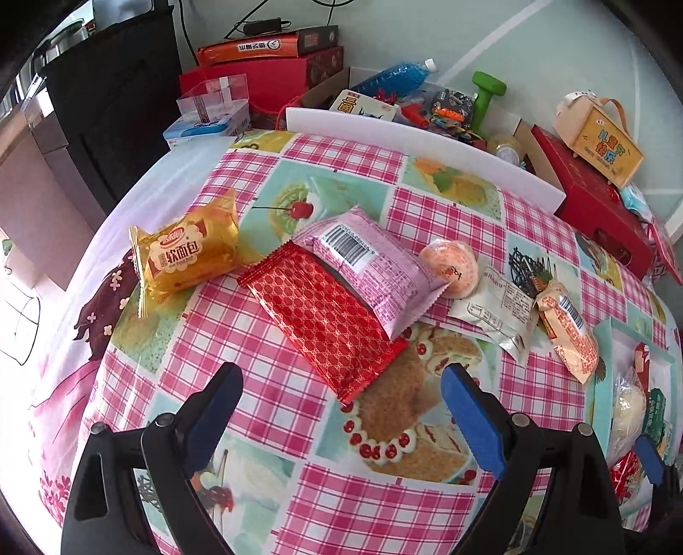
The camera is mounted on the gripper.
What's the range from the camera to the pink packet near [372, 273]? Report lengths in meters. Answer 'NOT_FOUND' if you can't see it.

The pink packet near [372, 273] sits about 0.170 m away.

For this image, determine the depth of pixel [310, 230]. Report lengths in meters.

It's 0.194 m away.

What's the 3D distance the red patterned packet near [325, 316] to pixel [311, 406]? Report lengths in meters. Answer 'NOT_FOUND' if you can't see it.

The distance is about 0.061 m.

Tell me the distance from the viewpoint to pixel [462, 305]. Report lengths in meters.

About 0.185 m from the camera.

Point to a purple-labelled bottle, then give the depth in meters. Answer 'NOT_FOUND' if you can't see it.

NOT_FOUND

